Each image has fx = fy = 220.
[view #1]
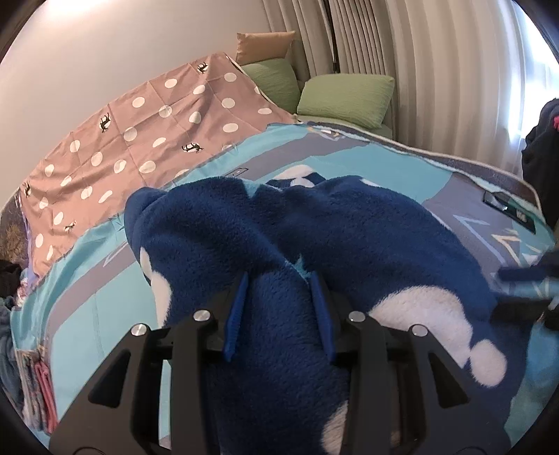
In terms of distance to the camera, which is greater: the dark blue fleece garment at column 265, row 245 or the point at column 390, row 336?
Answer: dark blue fleece garment at column 265, row 245
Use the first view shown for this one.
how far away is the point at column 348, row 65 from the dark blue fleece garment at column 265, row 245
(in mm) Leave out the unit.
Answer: 1282
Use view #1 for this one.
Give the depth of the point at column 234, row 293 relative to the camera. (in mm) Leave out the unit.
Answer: 94
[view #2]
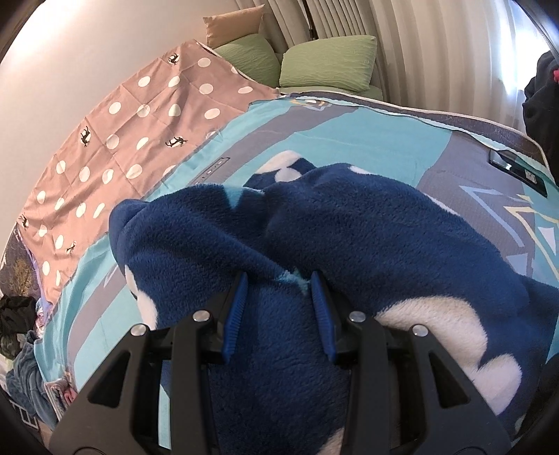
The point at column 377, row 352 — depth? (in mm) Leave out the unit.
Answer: 54
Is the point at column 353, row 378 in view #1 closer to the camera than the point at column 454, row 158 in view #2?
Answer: yes
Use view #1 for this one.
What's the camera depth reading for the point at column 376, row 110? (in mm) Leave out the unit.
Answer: 779
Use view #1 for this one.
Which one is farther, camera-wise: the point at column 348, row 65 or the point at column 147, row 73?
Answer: point at column 348, row 65
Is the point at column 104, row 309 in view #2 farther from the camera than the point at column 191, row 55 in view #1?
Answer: no
